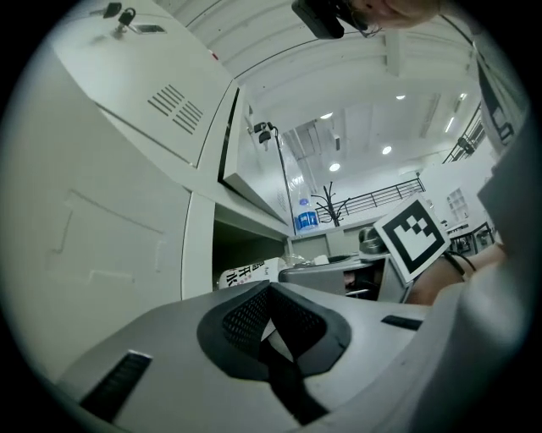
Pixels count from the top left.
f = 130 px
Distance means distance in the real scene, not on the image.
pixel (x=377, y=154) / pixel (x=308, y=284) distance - 651.8 cm
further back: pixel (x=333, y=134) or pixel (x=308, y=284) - pixel (x=333, y=134)
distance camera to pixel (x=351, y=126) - 331.3 cm
